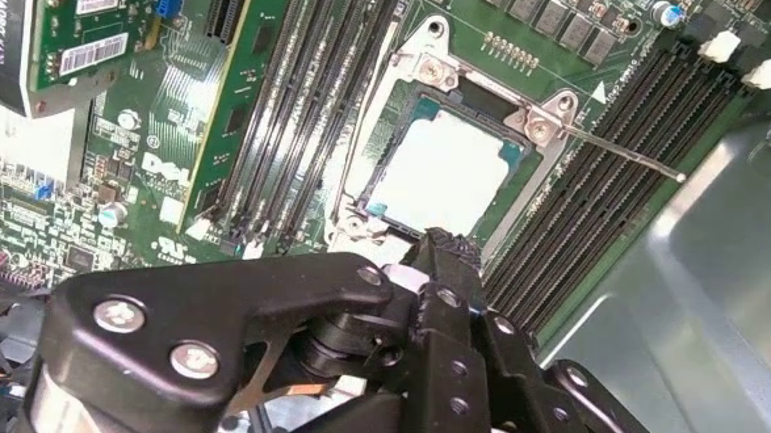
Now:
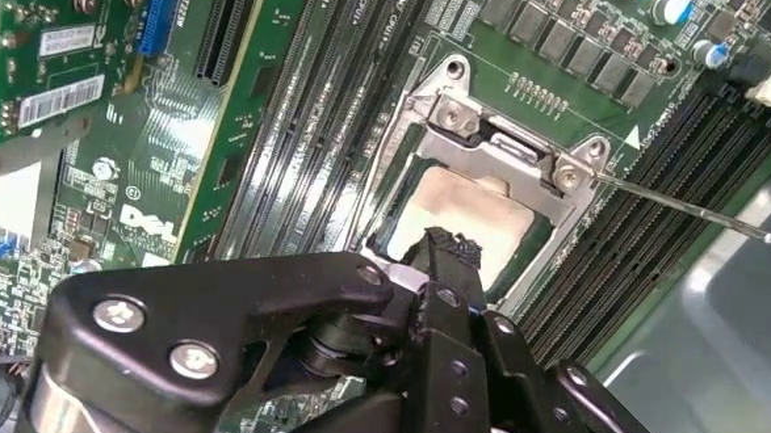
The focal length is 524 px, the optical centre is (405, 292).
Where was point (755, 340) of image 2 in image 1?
[703, 277]
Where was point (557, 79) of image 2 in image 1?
[528, 38]
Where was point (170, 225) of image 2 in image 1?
[185, 171]
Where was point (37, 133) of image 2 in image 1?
[73, 81]
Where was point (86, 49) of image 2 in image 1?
[112, 9]
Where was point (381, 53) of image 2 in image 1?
[369, 14]
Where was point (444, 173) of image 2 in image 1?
[428, 125]
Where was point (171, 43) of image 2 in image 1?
[185, 6]
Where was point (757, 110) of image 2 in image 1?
[707, 66]
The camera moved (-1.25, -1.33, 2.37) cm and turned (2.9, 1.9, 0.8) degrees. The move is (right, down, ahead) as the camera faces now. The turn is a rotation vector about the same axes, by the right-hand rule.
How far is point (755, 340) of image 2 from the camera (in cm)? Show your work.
Same point in image 1: (703, 277)
Lens distortion: small
Without the rotation = (703, 277) rotated by (-2.9, -1.9, -0.8) degrees = (680, 300)
Disparity in x = 680 - 755 = -75 px
Pixels from centre = 680 - 405 = 275 px
Depth = (focal length * move right - pixels from centre * move ahead) / disparity = (524 * (-1.25) - 275 * 2.37) / (-75) = (-655 - 651.75) / (-75) = -1306.75 / (-75) = 17.4 cm
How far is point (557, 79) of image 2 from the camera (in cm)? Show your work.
Same point in image 1: (528, 38)
Lens distortion: small
Without the rotation = (528, 38) rotated by (-2.9, -1.9, -0.8) degrees = (504, 70)
Disparity in x = 504 - 557 = -53 px
Pixels from centre = 504 - 405 = 99 px
Depth = (focal length * move right - pixels from centre * move ahead) / disparity = (524 * (-1.25) - 99 * 2.37) / (-53) = (-655 - 234.63) / (-53) = -889.63 / (-53) = 16.8 cm
